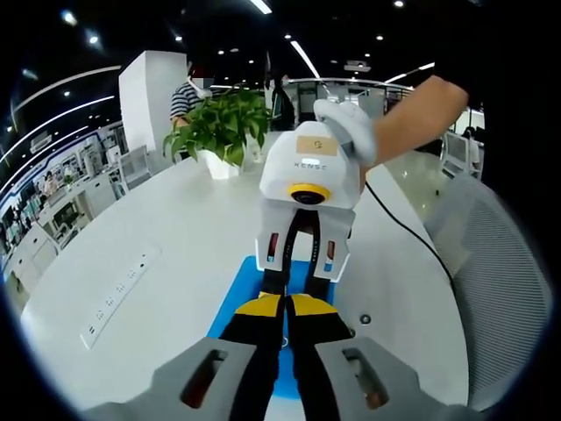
Question: How far off is pixel (295, 205) from whoever took this picture?
Answer: Pixel (295, 205) sits about 6.4 inches away.

Question: In this photo, does pixel (195, 295) lie less than 4 inches from the point the shot was taken from?
Answer: nope

Question: What's the length of the vector from pixel (139, 179) to pixel (295, 205)?
Answer: roughly 98.3 inches

